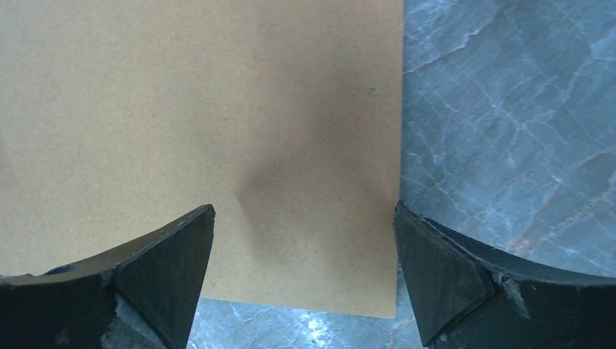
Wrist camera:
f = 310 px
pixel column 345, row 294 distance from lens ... 16.9 centimetres
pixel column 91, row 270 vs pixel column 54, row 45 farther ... Pixel column 54, row 45
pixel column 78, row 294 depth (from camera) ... 6.0 centimetres
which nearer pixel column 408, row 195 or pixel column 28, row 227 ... Pixel column 408, row 195
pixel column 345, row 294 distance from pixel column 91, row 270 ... 12.7 centimetres
